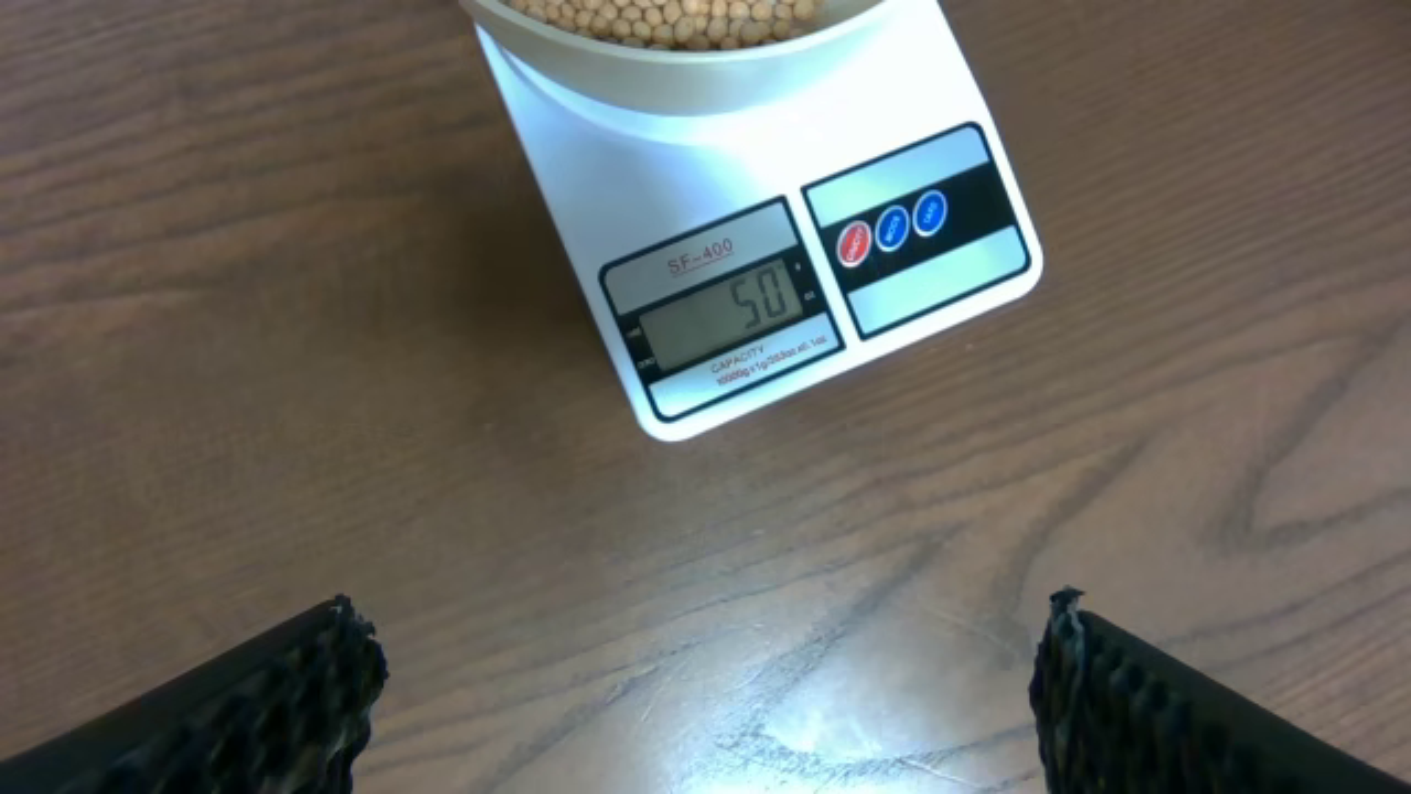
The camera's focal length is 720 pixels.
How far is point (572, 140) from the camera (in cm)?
23.3
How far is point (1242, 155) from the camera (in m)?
0.27
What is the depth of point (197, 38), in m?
0.25
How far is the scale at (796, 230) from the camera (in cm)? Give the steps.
Real size ≈ 14.9 cm
Edges: (565, 243), (970, 74)
Size in the image = √((970 - 565)² + (243 - 74)²) = 439 px
Distance = focal length · real size / size in the image = 720 · 14.9 / 439 = 24.4 cm
